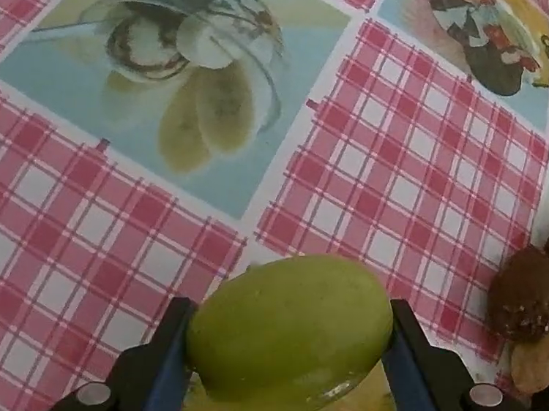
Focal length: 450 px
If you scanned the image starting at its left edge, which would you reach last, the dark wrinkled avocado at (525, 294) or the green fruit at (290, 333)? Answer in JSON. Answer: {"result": "the dark wrinkled avocado"}
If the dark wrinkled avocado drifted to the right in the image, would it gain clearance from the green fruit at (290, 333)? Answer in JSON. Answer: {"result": "yes"}
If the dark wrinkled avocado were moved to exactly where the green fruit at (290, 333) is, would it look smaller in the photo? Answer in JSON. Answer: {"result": "no"}
